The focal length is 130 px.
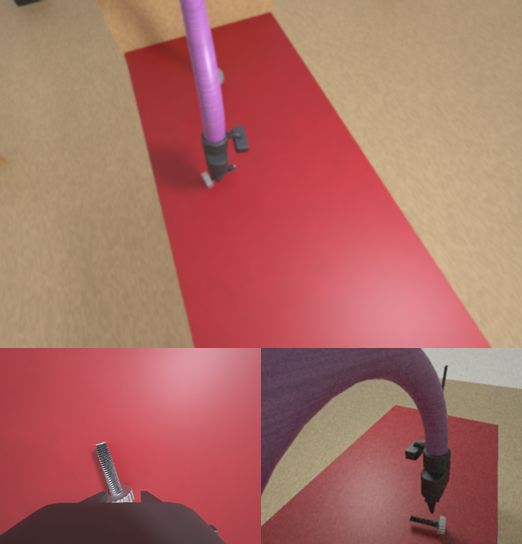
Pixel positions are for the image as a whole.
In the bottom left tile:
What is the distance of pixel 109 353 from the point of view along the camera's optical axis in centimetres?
18.7

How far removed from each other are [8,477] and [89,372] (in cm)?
23.6

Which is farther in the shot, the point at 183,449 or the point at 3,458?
the point at 3,458

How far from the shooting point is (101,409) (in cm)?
20.0

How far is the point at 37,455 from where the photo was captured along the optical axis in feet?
0.720

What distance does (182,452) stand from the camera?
0.661 ft

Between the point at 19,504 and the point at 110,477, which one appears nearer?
the point at 110,477

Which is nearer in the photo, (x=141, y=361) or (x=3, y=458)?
(x=141, y=361)

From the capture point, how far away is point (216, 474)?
20.3 cm

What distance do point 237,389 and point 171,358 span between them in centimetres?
10.5

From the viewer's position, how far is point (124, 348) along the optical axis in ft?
0.605

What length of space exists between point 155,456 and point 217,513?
0.469ft

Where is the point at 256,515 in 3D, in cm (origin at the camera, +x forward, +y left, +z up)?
(20.9, -20.7, -11.4)

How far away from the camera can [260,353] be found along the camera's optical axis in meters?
0.174

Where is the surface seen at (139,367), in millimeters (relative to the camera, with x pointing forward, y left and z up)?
(187, -13, 116)

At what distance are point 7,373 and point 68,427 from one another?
0.127 m

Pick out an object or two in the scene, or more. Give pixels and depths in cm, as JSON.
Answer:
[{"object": "bolt", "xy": [112, 476], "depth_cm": 18.2}]

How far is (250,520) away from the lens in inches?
8.29
